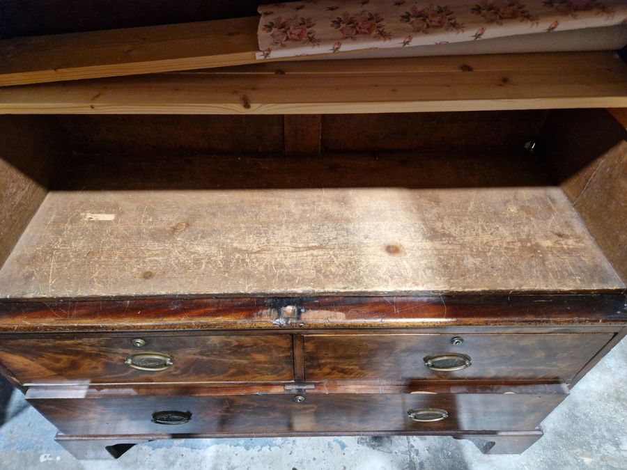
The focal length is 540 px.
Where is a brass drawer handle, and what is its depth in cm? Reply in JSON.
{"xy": [148, 361], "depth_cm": 101.5}
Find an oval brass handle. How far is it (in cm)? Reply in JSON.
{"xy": [447, 362], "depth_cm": 103.1}
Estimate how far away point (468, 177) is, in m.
1.134
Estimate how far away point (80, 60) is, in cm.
89.6
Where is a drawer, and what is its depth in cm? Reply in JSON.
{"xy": [290, 413], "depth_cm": 119.9}
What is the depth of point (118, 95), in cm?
90.1
